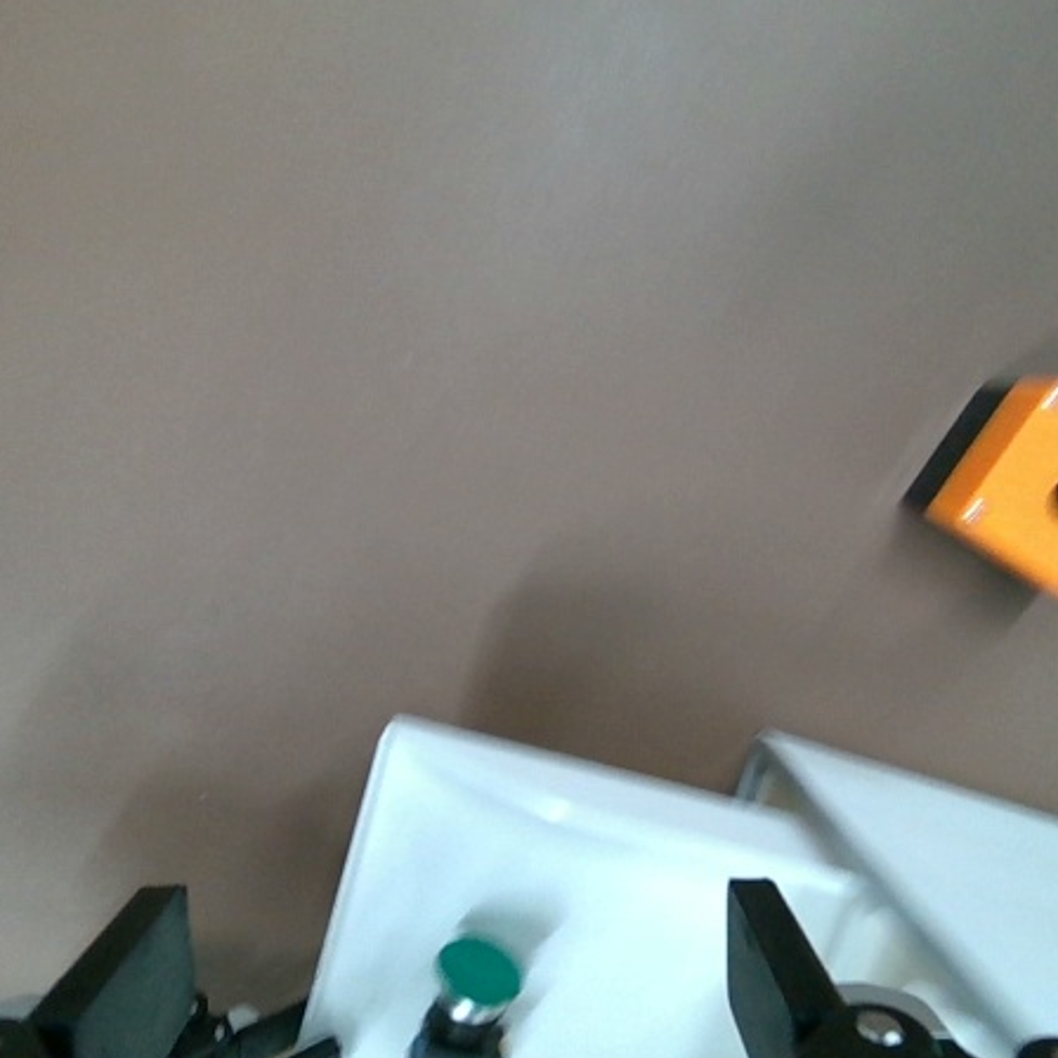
Teleop here, how wide is the green button so I can set the jaws?
(A) 3.4cm (B) 6.1cm (C) 19.4cm (D) 10.9cm
Answer:
A
What's the range from the camera to the orange block?
(A) 68.8cm (B) 39.8cm (C) 23.0cm
Answer:
B
What's the distance between the green button at 478,974 and the orange block at 1045,478?
(A) 32.4cm (B) 70.2cm (C) 47.7cm
Answer:
A
